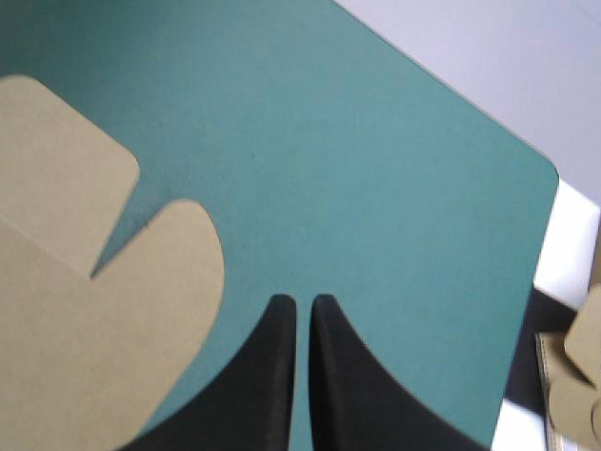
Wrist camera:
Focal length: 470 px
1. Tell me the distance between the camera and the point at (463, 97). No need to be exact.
about 57 cm
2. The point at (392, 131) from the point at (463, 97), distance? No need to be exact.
about 12 cm
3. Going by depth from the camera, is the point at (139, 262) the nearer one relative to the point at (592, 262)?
yep
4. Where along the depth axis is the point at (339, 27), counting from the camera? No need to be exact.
about 51 cm
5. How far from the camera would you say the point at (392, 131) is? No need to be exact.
about 51 cm
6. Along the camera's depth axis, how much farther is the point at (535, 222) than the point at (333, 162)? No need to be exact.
about 11 cm
